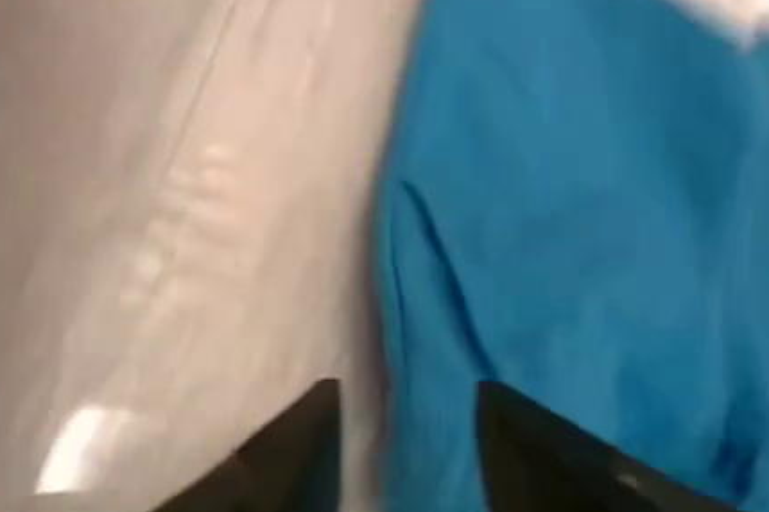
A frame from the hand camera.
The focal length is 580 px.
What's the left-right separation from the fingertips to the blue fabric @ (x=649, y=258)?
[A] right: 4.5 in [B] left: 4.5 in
A
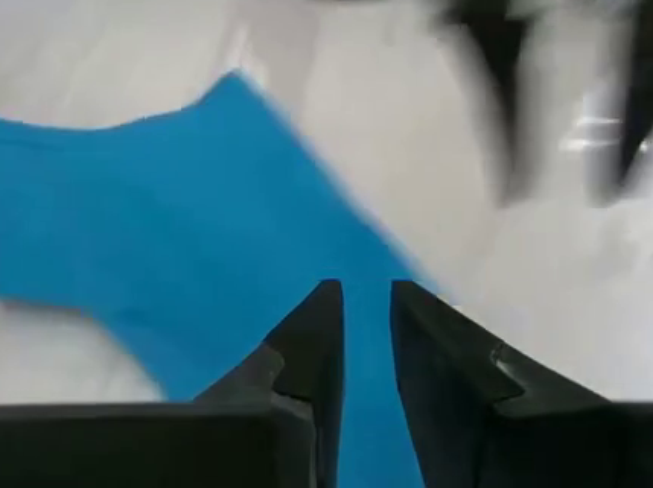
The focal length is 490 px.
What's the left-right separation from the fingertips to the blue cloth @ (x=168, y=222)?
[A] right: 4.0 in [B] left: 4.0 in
B
